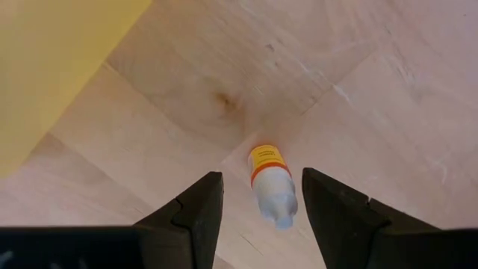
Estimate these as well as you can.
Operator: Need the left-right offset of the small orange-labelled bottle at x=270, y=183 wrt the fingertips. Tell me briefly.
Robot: For the small orange-labelled bottle at x=270, y=183: 0.002 metres right.
